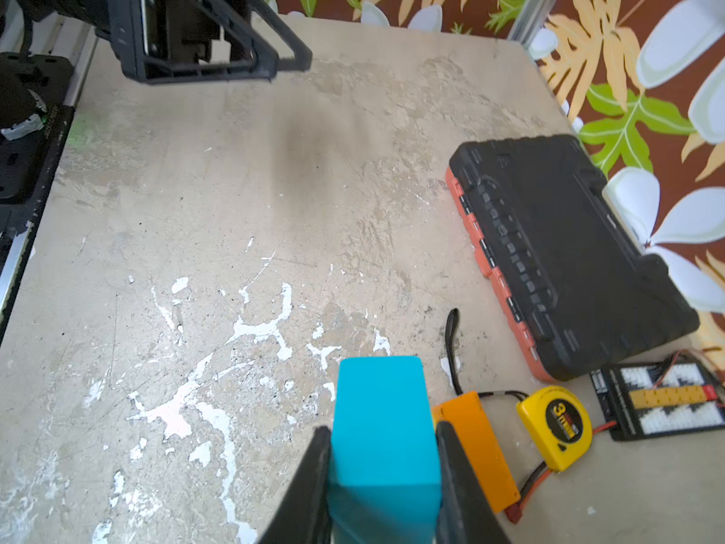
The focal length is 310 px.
Prompt: Estimate the real-world distance between the spot at <380, 466> and the spot at <88, 119>. Reply in plain English.
Response: The spot at <380, 466> and the spot at <88, 119> are 47.9 centimetres apart.

Prompt: Estimate the real-world distance between the spot at <478, 416> and the spot at <431, 217>. Reply in plain English.
Response: The spot at <478, 416> and the spot at <431, 217> are 24.3 centimetres apart.

Prompt: Estimate the real-world distance between the spot at <600, 291> and the spot at <714, 244>. Reply in plain English.
Response: The spot at <600, 291> and the spot at <714, 244> are 22.1 centimetres apart.

Prompt: Range to the spot at <714, 244>? Reply in plain English.
Response: Relative to the camera, the spot at <714, 244> sits at a depth of 36.3 centimetres.

Prompt: How far does the camera sit from the spot at <431, 217>? Reply in plain English.
Response: The spot at <431, 217> lies at roughly 37.9 centimetres from the camera.

Prompt: What's the range from the camera to the spot at <380, 466>? Reply in plain English.
Response: The spot at <380, 466> has a depth from the camera of 7.9 centimetres.

Prompt: distance camera the spot at <600, 291>
Reply in plain English.
Response: The camera is separated from the spot at <600, 291> by 29.5 centimetres.

